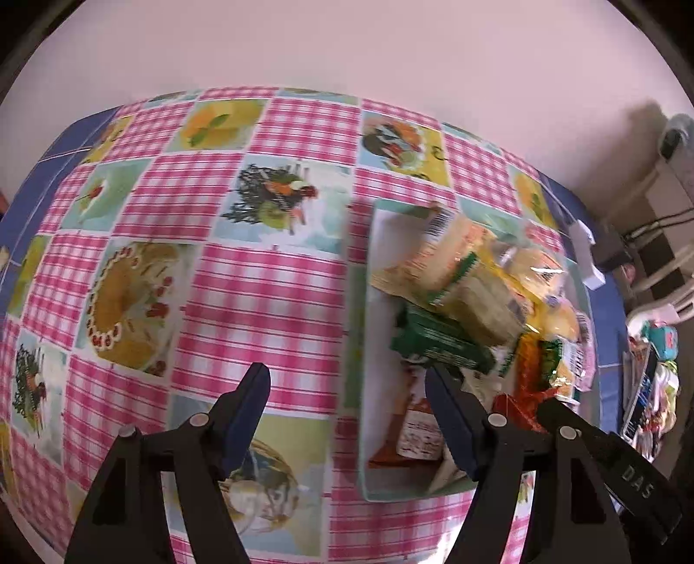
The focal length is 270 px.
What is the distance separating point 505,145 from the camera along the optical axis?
0.362m

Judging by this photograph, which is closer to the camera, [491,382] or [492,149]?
[491,382]

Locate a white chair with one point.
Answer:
(663, 286)

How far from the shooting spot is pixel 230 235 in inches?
8.32

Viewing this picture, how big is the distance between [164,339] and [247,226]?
0.119 m

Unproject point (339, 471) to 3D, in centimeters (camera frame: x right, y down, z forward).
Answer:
(-0.4, 12.2, 15.8)

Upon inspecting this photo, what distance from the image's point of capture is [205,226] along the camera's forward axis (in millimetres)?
210

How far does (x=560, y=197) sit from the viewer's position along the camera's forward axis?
1.232ft

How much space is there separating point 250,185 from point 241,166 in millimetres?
32

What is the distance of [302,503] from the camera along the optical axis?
14.3 centimetres

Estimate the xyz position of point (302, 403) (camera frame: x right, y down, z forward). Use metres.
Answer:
(-0.030, 0.073, 0.173)

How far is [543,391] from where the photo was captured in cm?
17.2

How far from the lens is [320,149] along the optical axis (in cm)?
27.0

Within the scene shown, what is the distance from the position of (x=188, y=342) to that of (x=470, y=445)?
18.9 cm

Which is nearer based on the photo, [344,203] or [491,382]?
[491,382]

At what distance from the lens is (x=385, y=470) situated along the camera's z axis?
0.152m

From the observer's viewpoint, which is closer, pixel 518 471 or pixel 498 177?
pixel 518 471

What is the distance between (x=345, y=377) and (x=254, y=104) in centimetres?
35.9
